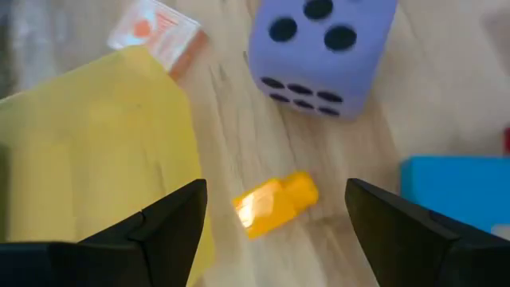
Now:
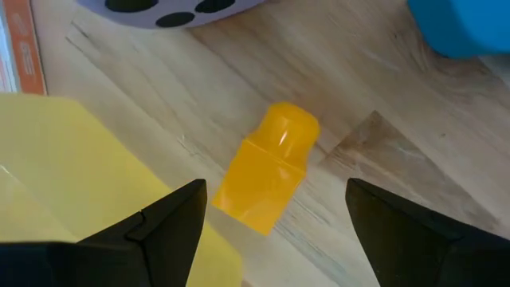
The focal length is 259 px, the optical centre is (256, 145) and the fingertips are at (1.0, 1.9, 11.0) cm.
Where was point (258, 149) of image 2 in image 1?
[278, 187]
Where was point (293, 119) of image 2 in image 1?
[306, 182]
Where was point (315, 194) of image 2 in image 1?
[290, 241]
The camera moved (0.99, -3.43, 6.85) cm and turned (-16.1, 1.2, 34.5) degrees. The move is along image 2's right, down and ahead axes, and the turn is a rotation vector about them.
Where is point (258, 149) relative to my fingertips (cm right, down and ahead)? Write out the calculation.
Same point in image 1: (278, 187)
Lens distortion: small
Corrected for the turn = (278, 187) rotated by (16.1, -1.2, -34.5) degrees = (271, 100)
Shift in y = 100 - 149 = -49 px
Pixels from centre = 100 - 145 = -45 px
Depth = (focal length * move down - pixels from centre * move ahead) / shift = (259 * (-3.43) - (-45) * 6.85) / (-49) = (-888.37 - (-308.25)) / (-49) = -580.12 / (-49) = 11.8 cm
Right of the camera = (x - centre x) * depth / focal length = (258 - 256) * 11.8 / 259 = 0.1 cm
Down from the camera = (y - centre y) * depth / focal length = (149 - 145) * 11.8 / 259 = 0.2 cm
Offset = (right, down, depth) - fingertips = (0.1, 0.2, 11.8) - (1.0, 1.9, 11.0) = (-0.9, -1.7, 0.8) cm
If I closed now, would that point be between the fingertips? maybe
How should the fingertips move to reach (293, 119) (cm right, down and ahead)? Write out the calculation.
Same point in image 1: (306, 182)
Lens distortion: small
Corrected for the turn = (306, 182) rotated by (16.1, -1.2, -34.5) degrees = (292, 79)
Shift in y = 79 - 119 = -40 px
Pixels from centre = 79 - 145 = -66 px
Depth = (focal length * move down - pixels from centre * move ahead) / shift = (259 * (-3.43) - (-66) * 6.85) / (-40) = (-888.37 - (-452.1)) / (-40) = -436.27 / (-40) = 10.9 cm
Right of the camera = (x - centre x) * depth / focal length = (293 - 256) * 10.9 / 259 = 1.6 cm
Down from the camera = (y - centre y) * depth / focal length = (119 - 145) * 10.9 / 259 = -1.1 cm
Offset = (right, down, depth) - fingertips = (1.6, -1.1, 10.9) - (1.0, 1.9, 11.0) = (0.6, -3.0, -0.1) cm
If I closed now, would that point be between the fingertips? no
